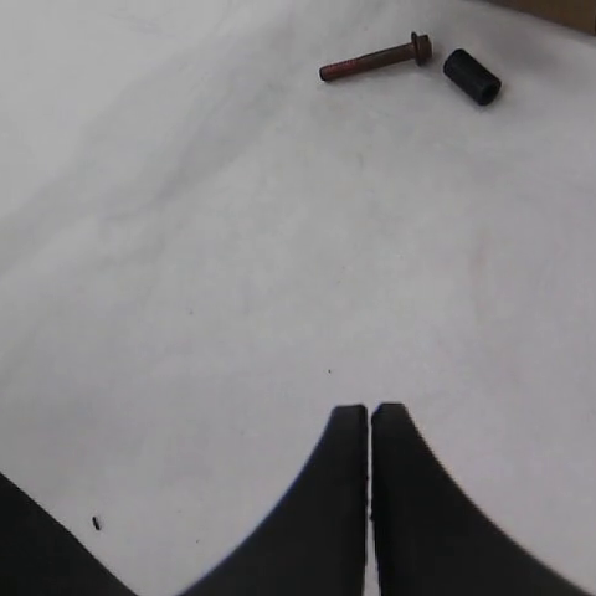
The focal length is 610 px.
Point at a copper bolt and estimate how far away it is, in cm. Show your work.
Position in the image: (417, 50)
Edge pixels: (328, 81), (430, 43)
Size in pixels = √((430 - 328)² + (81 - 43)²) = 109 px
Actual size ≈ 7.2 cm
Depth = focal length × actual size / size in pixels = 610 × 7.2 / 109 = 40.3 cm
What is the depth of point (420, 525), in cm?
7.9
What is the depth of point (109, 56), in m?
0.481
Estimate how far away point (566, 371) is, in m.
0.301
